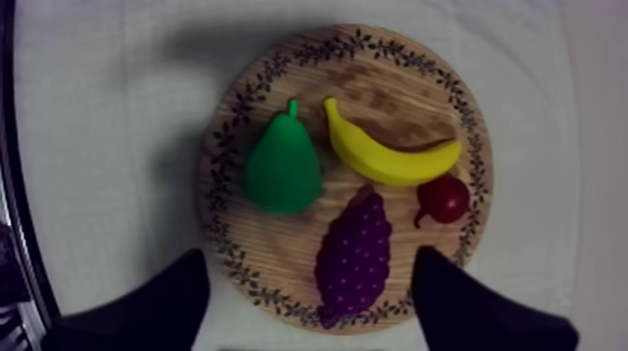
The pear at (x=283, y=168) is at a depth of 277 mm.
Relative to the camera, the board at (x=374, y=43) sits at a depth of 330 mm.
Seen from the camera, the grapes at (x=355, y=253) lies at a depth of 304 mm.
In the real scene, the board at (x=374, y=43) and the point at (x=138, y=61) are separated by 218 mm, point to point.
